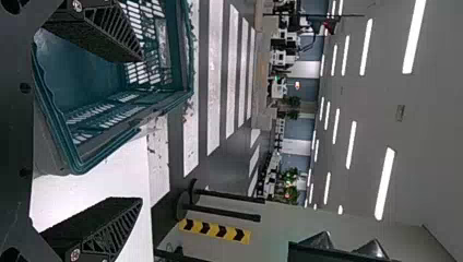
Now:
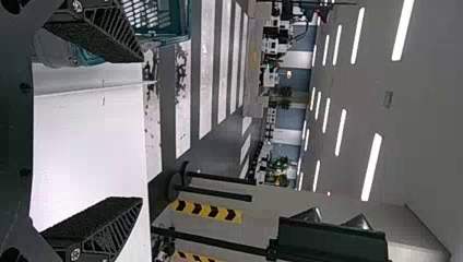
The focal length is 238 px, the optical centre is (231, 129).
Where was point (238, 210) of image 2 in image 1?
[247, 230]
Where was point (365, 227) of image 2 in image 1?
[379, 255]
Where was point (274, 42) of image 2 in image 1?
[282, 53]
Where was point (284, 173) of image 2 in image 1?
[294, 184]
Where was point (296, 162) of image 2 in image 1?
[306, 173]
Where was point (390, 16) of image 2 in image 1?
[399, 29]
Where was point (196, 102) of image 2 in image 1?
[203, 118]
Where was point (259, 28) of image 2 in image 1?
[266, 41]
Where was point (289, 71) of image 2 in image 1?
[297, 82]
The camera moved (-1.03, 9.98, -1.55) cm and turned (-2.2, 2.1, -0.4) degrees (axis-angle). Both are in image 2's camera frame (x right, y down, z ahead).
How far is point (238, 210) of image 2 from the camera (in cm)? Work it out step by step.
Same point in image 1: (247, 230)
Lens distortion: small
Without the rotation = (247, 230) rotated by (2.2, -2.1, 0.4) degrees = (237, 219)
Disparity in y = 219 - 210 = 9 px, too small to triangulate
Depth by eye ≈ 261.3 cm
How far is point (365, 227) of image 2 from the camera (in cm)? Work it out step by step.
Same point in image 1: (379, 255)
Lens distortion: small
Without the rotation = (379, 255) rotated by (2.2, -2.1, 0.4) degrees = (364, 242)
Disparity in y = 242 - 227 = 15 px
Pixels from centre = 242 - 129 = 113 px
Depth = (focal length × move down - pixels from centre × move ahead) / disparity = (238 × 9.98 - 113 × (-1.55)) / 15 = (2375.24 - (-175.15)) / 15 = 2550.39 / 15 = 170.0 cm
